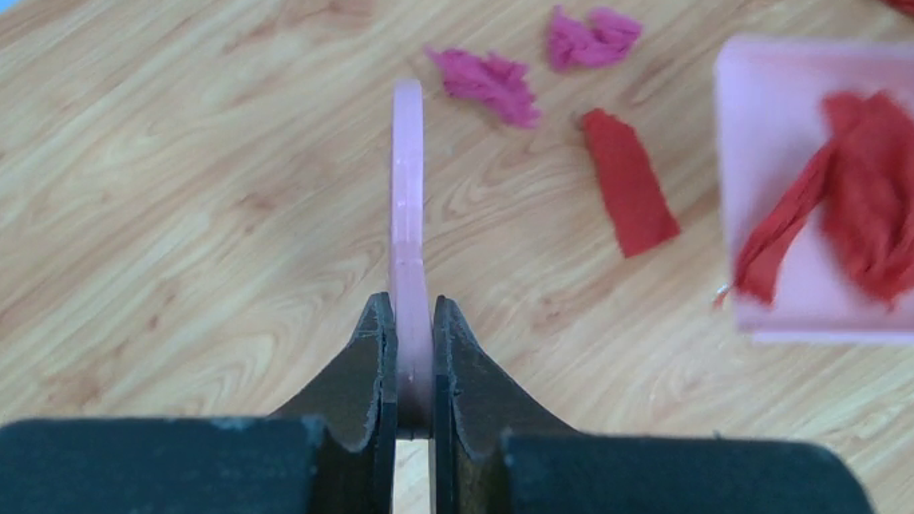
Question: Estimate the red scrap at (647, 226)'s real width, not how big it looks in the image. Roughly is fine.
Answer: Somewhere near 0.04 metres.

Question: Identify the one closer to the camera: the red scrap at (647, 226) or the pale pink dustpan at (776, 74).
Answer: It looks like the pale pink dustpan is nearer.

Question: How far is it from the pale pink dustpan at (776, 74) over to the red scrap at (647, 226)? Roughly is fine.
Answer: They're about 0.15 metres apart.

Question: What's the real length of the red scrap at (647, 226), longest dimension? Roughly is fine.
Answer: Roughly 0.11 metres at its longest.

